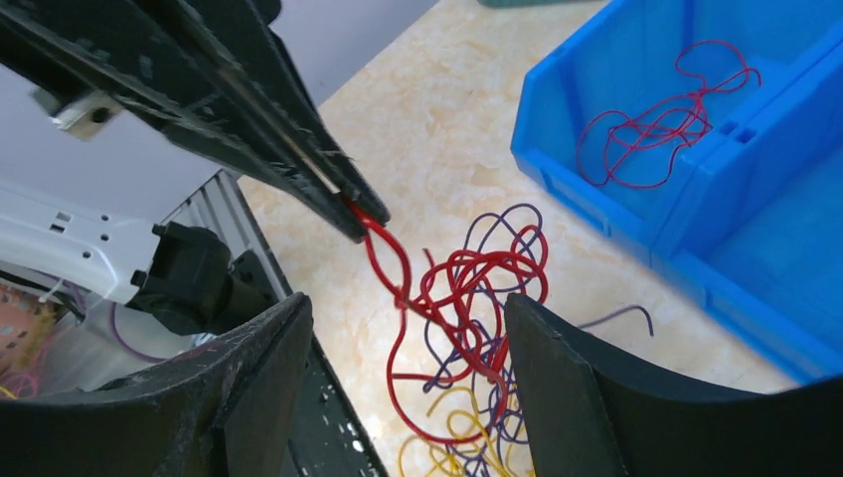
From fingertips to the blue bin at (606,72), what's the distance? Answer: 32.2 centimetres
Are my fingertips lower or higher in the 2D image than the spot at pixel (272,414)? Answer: higher
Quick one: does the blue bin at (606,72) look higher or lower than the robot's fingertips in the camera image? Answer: higher
